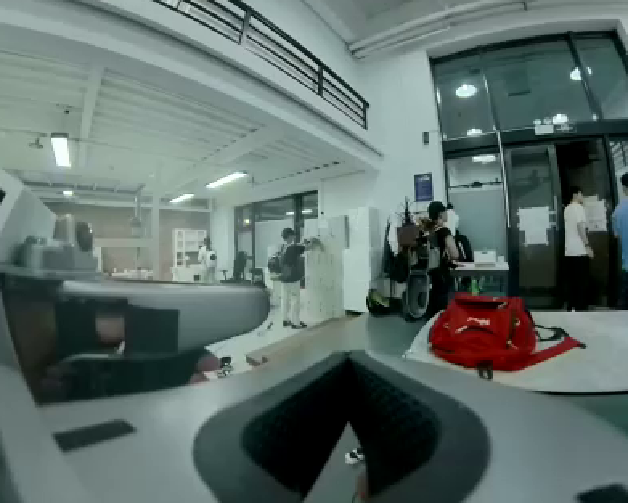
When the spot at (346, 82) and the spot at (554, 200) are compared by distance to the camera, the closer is the spot at (554, 200).
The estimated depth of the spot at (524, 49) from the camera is 2.28 m.
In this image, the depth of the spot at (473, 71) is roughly 2.91 m.
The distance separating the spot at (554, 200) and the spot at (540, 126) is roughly 1.12 m.
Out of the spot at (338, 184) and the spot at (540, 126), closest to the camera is the spot at (540, 126).
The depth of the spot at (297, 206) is 5.10 m.
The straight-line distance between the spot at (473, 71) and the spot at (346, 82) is 2.23 m.
